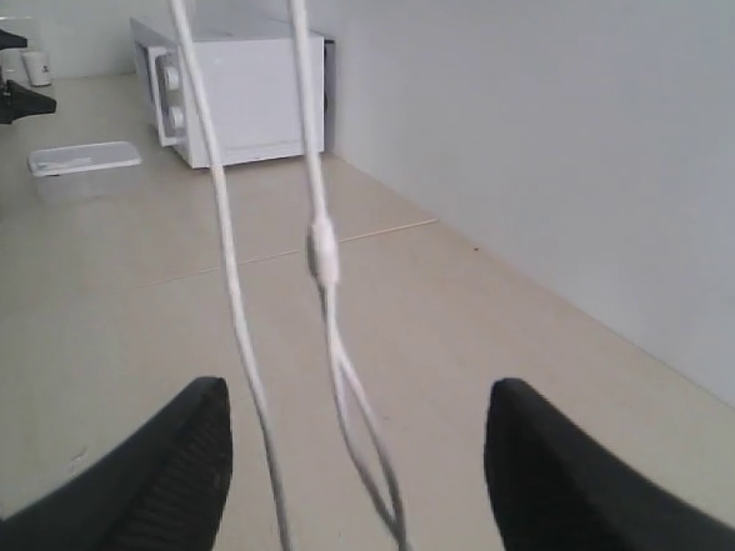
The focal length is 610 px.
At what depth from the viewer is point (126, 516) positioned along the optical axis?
0.072 m

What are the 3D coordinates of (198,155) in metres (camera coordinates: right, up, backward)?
(-0.340, 0.241, -1.225)

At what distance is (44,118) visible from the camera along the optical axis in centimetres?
151.3

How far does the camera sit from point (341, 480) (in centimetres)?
58.0

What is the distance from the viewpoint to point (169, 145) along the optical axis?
1282 millimetres

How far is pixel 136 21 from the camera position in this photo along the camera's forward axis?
138.0 centimetres

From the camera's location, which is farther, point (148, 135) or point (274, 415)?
point (148, 135)

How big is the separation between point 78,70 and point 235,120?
3.320ft

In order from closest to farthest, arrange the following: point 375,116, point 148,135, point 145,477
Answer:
point 145,477, point 375,116, point 148,135

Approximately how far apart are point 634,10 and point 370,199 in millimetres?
578

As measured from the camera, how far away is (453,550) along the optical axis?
52.4 centimetres

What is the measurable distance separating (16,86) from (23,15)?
1.010 m

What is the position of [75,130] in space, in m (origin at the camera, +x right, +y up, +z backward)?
(-0.688, 0.342, -1.441)

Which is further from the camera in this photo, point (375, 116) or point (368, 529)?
point (375, 116)

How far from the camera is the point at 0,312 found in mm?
788

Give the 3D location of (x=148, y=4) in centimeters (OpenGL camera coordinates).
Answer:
(-69.4, 85.9, -192.3)

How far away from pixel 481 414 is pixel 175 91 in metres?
0.870

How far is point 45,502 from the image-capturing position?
75 millimetres

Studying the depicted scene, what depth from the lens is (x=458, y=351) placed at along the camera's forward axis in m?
0.756

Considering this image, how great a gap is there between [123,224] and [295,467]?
608 millimetres

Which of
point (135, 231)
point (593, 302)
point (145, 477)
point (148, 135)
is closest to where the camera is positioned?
point (145, 477)

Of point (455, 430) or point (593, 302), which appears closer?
point (455, 430)

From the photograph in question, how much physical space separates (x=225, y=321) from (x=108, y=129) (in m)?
0.895
